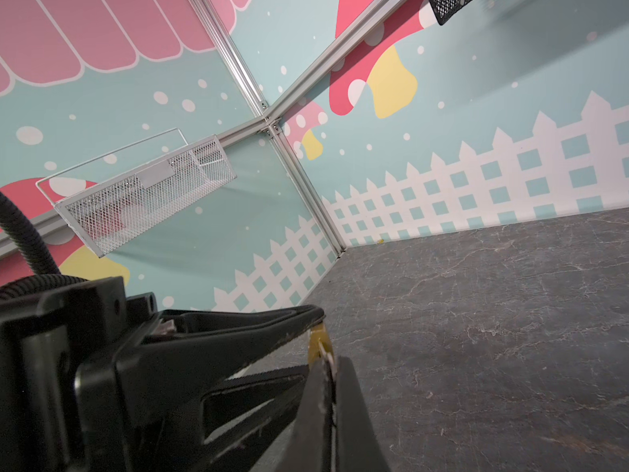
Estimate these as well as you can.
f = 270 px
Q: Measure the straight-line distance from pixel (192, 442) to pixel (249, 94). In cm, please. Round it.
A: 78 cm.
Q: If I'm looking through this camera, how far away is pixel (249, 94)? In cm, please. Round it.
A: 74 cm.
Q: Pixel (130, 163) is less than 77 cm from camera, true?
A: Yep.
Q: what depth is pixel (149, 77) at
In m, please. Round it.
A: 0.61 m.
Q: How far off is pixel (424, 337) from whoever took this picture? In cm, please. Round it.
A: 38 cm.
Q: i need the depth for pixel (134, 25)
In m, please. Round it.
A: 0.61 m.
